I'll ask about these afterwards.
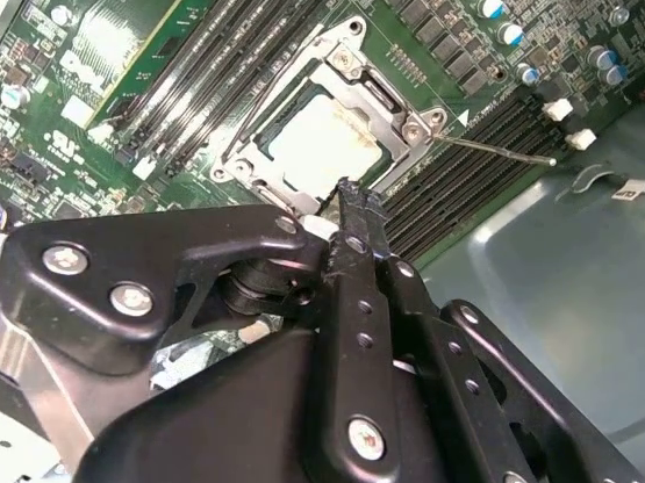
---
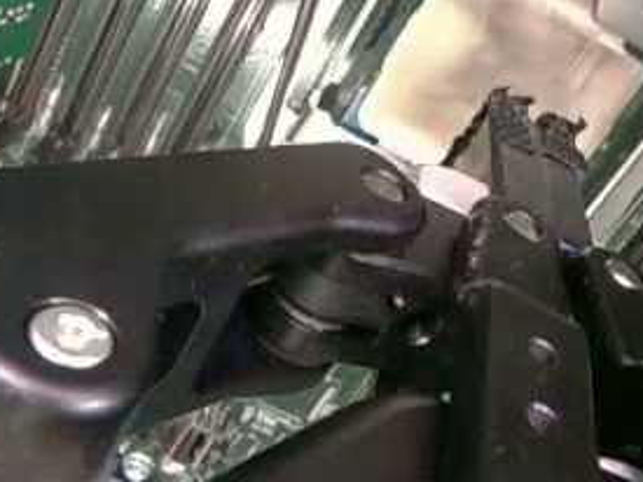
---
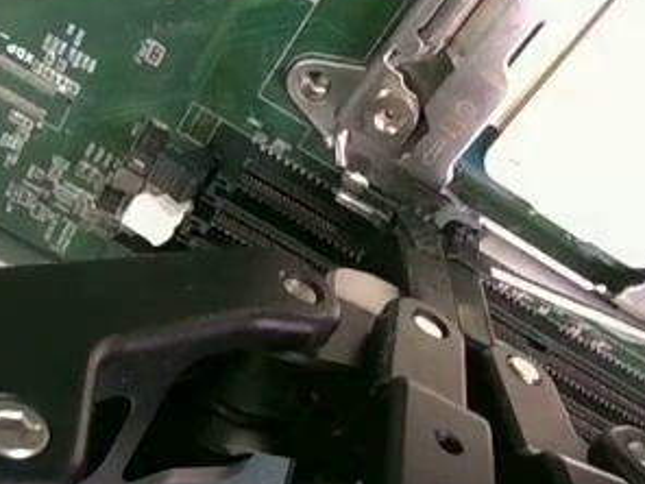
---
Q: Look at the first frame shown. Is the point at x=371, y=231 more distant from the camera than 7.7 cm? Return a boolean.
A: True
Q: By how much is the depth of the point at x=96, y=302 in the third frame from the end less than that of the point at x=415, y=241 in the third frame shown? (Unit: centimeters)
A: 7.7 cm.
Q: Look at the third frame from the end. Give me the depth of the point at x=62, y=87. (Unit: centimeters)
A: 20.7 cm.
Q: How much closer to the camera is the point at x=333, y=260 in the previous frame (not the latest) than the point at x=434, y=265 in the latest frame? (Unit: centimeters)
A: 3.2 cm.
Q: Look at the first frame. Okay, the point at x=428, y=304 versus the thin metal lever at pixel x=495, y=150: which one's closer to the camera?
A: The point at x=428, y=304.
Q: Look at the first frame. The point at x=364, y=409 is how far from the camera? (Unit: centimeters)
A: 6.7 cm.
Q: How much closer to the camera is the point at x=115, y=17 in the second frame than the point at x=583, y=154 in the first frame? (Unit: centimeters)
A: 4.9 cm.
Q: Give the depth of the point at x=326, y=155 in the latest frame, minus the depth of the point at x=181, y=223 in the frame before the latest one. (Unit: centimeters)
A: 6.6 cm.
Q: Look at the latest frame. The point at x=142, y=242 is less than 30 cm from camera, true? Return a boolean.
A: True
